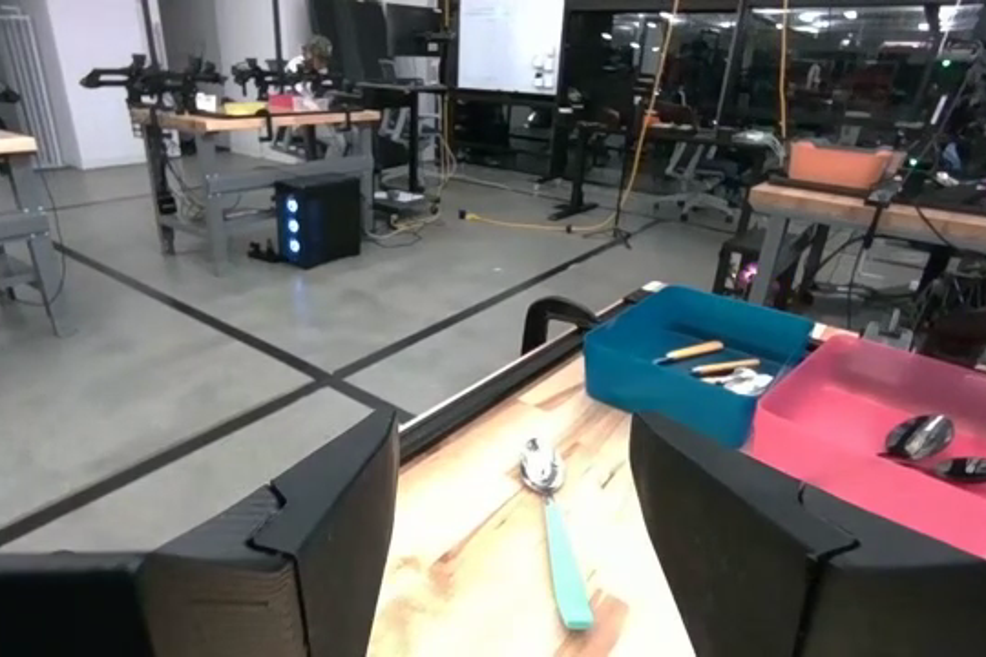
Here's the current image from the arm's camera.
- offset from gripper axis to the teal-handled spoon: 0.057 meters to the right; 0.223 meters down
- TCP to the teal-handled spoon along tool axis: 0.340 meters
